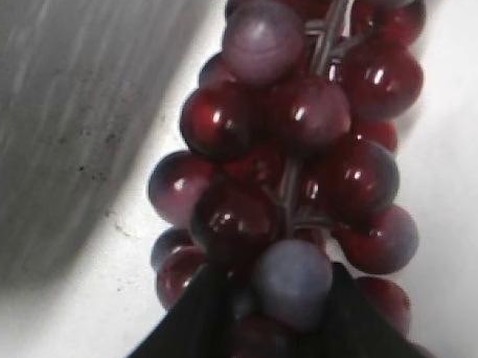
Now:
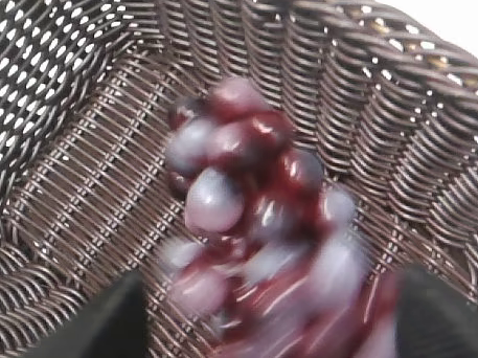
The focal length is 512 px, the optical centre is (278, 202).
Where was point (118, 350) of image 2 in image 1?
on the gripper
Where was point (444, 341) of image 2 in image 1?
on the gripper
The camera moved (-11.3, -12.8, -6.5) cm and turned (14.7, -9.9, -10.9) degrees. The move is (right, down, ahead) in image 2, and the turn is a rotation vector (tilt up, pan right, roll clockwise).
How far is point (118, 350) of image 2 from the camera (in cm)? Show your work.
Same point in image 1: it moves with the camera, so can't triangulate
Depth by eye ~ 8.3 cm
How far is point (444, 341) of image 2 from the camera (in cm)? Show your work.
Same point in image 1: it moves with the camera, so can't triangulate
Depth by eye ~ 8.3 cm
